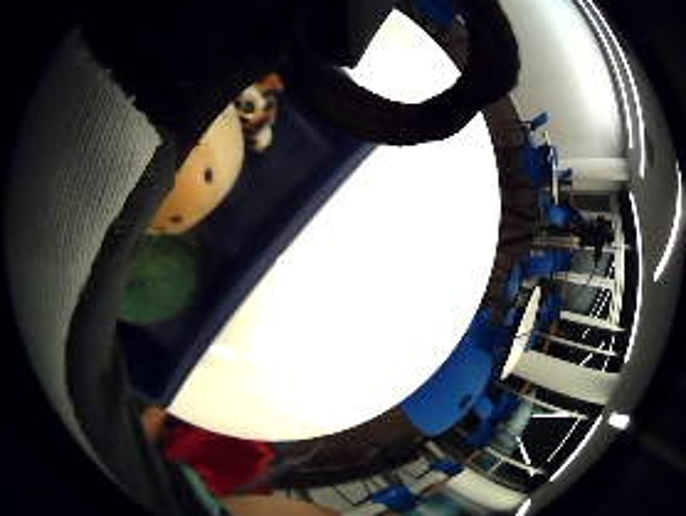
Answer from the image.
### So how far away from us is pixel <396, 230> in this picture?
Roughly 33.2 cm.

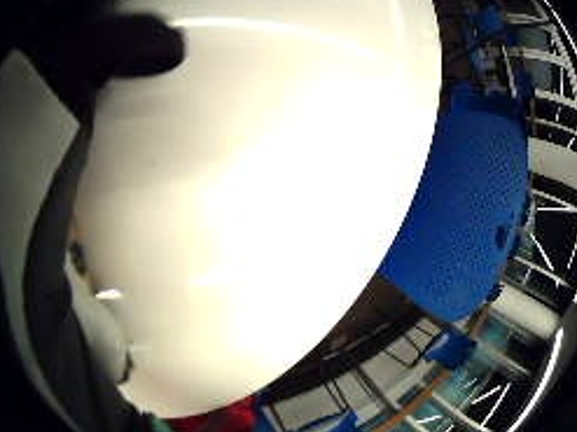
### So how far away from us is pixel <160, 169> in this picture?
Roughly 3.7 cm.

